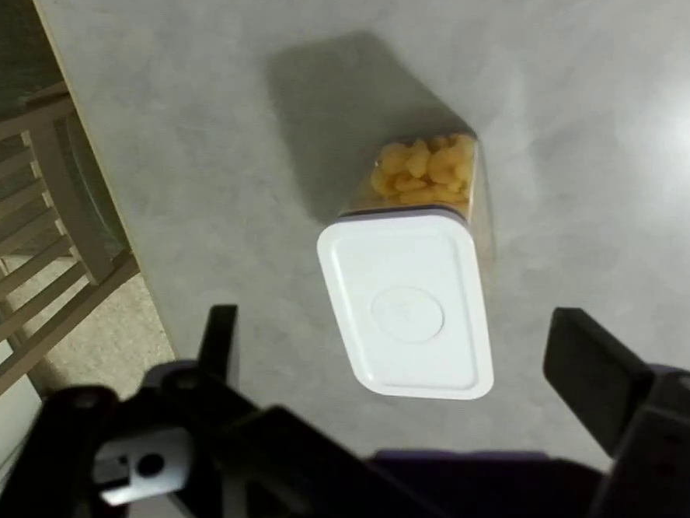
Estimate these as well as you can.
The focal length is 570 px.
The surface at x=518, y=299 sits 579 mm from the camera.
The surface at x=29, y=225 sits 936 mm from the camera.
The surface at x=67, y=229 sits 984 mm from the camera.
